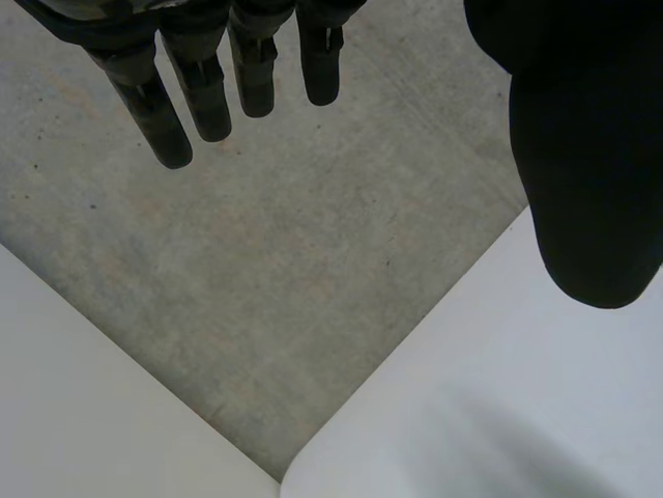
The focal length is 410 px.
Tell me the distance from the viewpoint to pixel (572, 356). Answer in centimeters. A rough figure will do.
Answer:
32 centimeters
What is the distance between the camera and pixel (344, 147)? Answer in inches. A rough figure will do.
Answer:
24 inches
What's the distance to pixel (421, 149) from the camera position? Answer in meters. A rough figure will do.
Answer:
0.62 meters
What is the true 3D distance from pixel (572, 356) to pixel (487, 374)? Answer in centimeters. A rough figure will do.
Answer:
9 centimeters
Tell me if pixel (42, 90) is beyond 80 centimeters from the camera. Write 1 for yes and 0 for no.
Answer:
0
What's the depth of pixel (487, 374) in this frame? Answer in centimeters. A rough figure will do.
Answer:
39 centimeters
